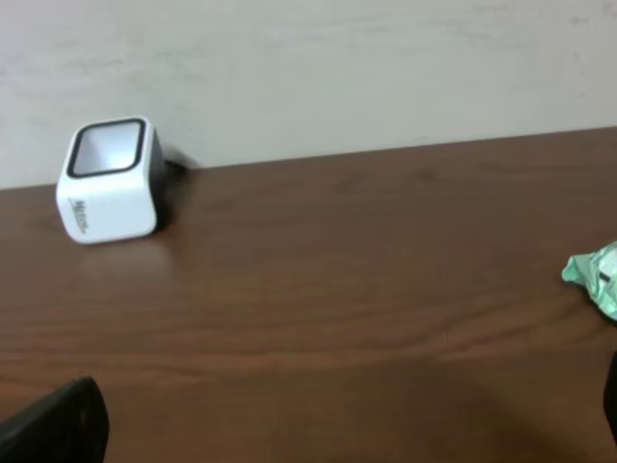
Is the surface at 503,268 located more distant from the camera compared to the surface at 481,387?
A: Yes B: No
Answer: A
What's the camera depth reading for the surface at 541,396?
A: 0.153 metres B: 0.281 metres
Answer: B
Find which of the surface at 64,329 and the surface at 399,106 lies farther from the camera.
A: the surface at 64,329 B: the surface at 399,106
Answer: B
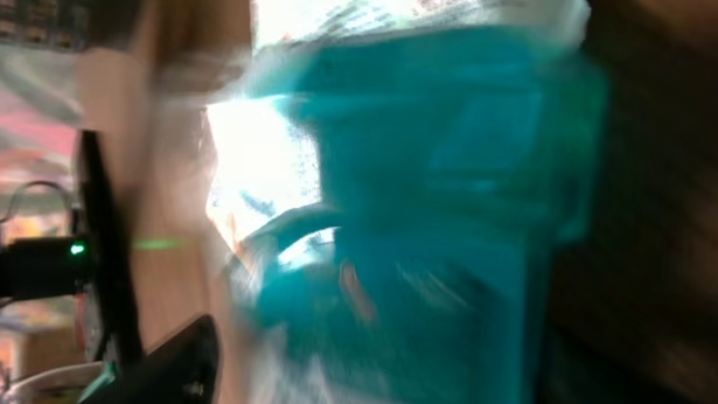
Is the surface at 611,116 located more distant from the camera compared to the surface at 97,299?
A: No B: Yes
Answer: A
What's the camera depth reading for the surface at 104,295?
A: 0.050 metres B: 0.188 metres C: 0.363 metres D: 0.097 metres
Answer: C
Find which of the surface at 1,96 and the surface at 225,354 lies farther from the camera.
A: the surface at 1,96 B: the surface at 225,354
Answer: A
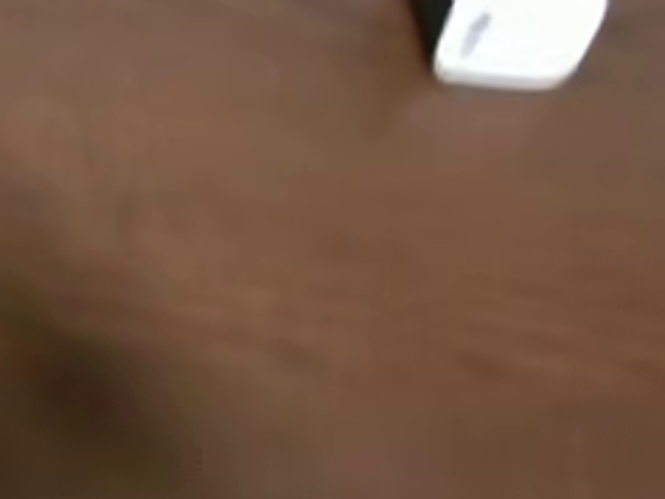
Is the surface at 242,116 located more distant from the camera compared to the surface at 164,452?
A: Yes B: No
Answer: A
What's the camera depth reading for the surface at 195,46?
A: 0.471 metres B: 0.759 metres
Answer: A
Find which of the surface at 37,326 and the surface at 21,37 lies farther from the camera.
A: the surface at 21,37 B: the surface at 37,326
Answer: A
